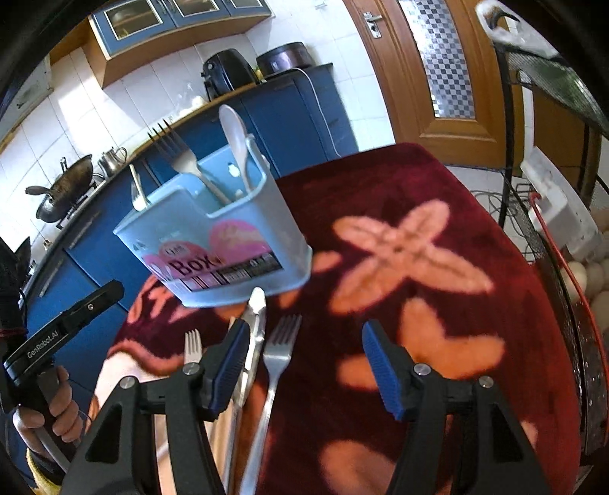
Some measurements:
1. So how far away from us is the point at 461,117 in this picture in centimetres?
89.9
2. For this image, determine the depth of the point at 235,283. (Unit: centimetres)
23.0
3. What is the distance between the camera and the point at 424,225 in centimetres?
21.8
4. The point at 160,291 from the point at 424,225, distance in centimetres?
40.1
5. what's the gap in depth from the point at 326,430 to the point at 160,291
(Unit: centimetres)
22.1
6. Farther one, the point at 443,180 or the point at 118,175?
point at 118,175
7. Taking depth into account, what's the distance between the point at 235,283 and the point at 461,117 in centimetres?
143.9
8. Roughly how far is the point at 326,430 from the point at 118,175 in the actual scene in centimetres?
78.8
